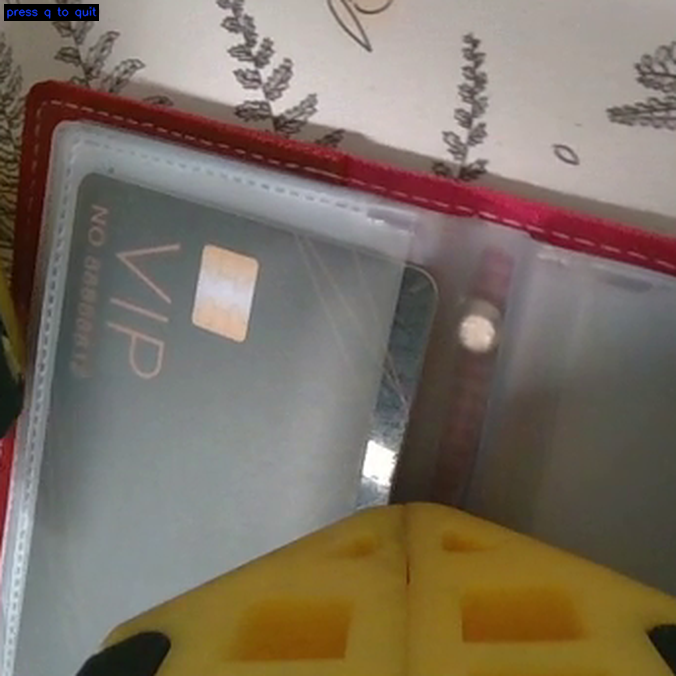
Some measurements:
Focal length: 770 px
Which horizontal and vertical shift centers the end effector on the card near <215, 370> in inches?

1.0 to the left / 0.4 up

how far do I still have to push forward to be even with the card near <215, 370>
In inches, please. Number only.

0.8

